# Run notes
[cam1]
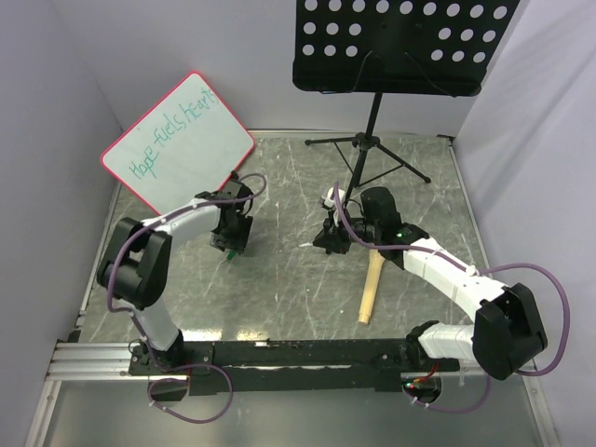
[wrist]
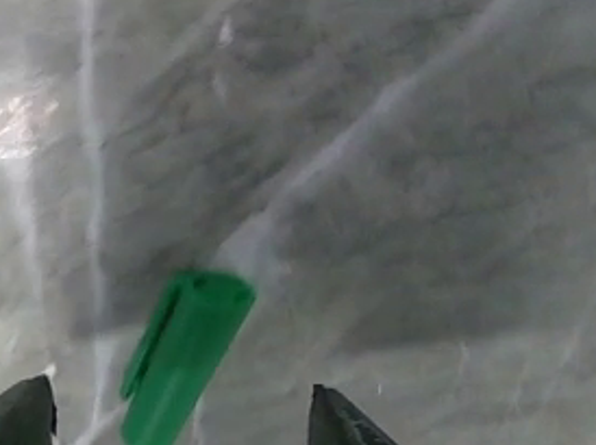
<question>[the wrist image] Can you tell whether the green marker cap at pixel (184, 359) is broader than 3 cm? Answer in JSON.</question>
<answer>{"result": false}</answer>
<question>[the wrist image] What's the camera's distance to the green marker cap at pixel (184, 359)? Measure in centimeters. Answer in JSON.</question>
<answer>{"result_cm": 16}</answer>
